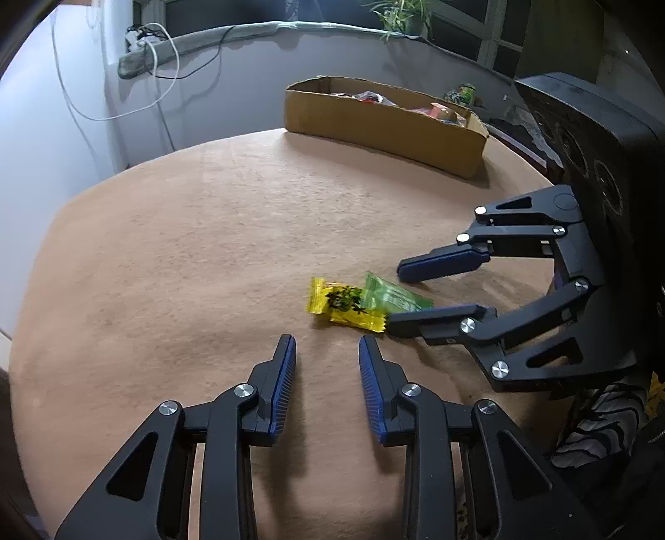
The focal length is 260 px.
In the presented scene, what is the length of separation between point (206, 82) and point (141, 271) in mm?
616

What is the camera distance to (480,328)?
0.10 metres

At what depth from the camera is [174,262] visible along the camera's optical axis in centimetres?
16.1

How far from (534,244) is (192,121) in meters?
0.76

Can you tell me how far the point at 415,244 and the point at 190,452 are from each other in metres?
0.19

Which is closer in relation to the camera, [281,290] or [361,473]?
[361,473]

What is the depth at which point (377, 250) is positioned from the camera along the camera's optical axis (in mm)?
182

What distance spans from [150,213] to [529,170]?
1.921 ft

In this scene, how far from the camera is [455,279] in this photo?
0.17m

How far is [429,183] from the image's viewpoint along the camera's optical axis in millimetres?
250

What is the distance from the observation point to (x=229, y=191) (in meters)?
0.21

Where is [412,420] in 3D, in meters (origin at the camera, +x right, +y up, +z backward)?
(0.027, -0.046, -0.069)

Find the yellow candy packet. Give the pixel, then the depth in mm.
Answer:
[339, 301], 138 mm

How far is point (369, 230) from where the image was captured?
195 mm

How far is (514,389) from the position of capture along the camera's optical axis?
2.86 inches

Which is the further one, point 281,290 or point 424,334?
point 281,290

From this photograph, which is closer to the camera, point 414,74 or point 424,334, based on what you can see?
point 424,334

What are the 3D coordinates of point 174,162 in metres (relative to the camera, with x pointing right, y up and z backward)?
(-0.186, 0.138, -0.248)
